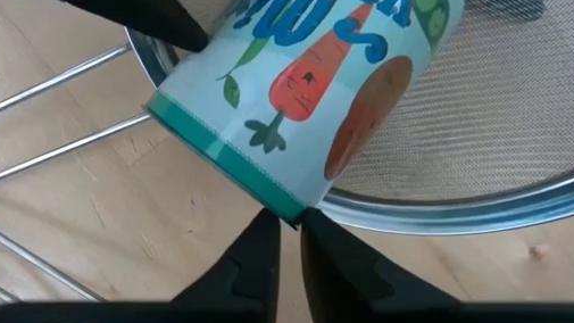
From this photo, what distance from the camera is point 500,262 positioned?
0.177m

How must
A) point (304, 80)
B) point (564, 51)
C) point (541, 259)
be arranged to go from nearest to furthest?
point (304, 80) → point (564, 51) → point (541, 259)

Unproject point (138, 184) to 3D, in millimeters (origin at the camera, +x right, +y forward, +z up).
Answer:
(-68, 164, -11)

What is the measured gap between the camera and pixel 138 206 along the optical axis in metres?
0.166

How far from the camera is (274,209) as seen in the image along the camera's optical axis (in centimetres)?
9.5

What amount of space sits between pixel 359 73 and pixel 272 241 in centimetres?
4.8

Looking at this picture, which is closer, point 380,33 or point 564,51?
point 380,33

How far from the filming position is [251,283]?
60 mm

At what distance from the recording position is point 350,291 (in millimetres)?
71

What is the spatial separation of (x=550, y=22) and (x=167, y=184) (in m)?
0.171

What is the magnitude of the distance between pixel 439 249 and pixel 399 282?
0.414ft

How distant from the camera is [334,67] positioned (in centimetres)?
9.2

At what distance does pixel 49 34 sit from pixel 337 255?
15.8cm

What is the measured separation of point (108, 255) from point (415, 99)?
0.157 metres

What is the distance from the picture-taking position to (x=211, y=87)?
0.091 m

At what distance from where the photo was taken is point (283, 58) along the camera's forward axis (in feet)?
0.298

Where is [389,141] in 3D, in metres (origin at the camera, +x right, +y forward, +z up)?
(0.044, 0.164, 0.009)

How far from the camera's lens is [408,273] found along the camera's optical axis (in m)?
0.067

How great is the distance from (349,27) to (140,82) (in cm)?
10.3

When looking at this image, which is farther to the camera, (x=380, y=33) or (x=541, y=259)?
(x=541, y=259)

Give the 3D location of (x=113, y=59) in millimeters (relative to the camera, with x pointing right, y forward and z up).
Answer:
(-76, 156, 45)

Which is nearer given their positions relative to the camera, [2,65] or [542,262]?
[2,65]

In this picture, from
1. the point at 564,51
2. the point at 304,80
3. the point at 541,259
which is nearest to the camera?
the point at 304,80
